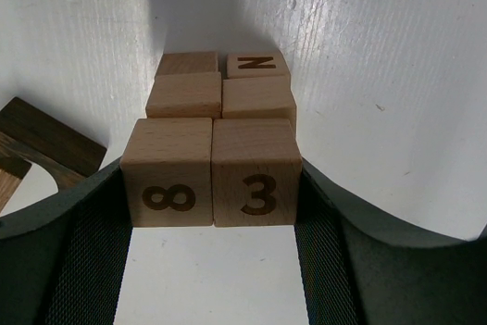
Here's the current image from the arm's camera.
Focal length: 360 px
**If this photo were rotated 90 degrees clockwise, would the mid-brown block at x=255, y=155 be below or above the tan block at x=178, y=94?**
Below.

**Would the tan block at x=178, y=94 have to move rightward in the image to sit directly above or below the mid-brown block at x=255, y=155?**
Yes.

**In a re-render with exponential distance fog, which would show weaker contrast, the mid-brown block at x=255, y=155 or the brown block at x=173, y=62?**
The brown block.

